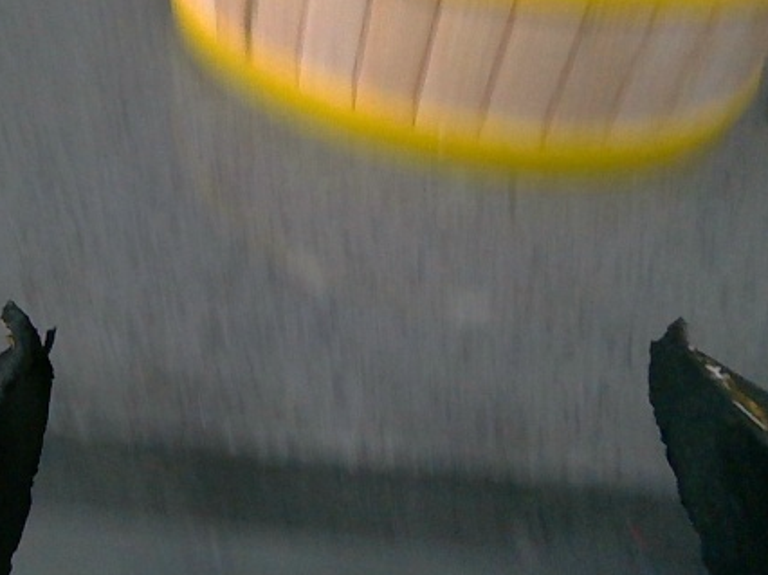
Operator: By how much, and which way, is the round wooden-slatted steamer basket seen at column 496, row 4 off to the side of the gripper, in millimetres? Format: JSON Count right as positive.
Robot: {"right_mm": 43}
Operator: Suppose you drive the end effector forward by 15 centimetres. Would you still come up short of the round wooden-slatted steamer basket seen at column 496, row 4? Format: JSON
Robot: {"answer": false}
